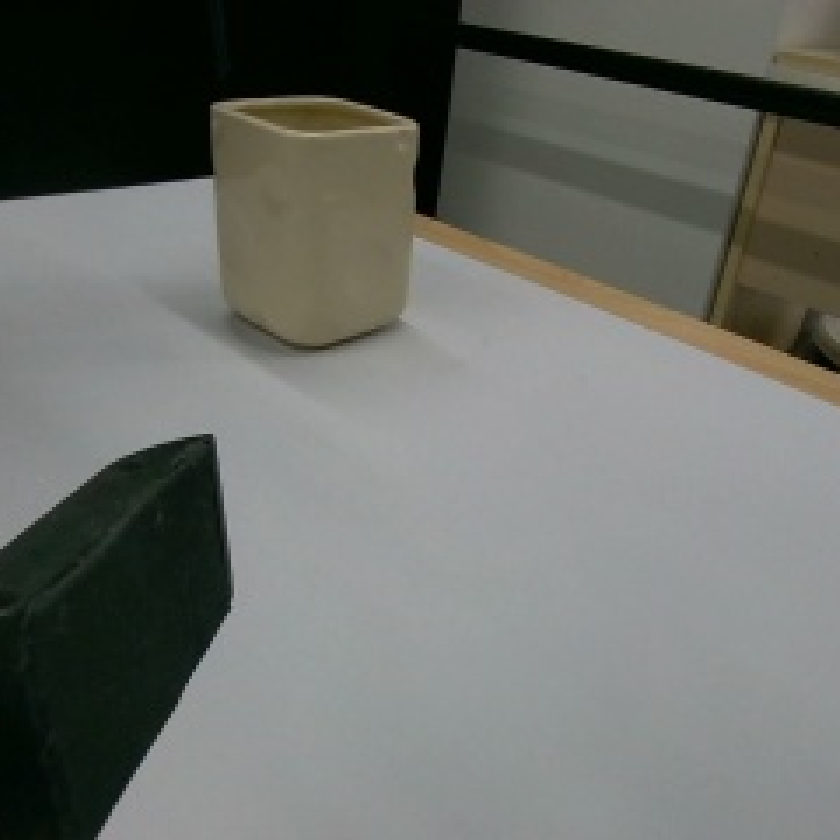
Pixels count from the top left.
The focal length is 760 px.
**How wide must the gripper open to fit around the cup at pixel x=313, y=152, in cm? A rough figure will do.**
Around 10 centimetres.

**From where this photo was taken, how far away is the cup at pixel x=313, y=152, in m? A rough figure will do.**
Around 0.33 metres.

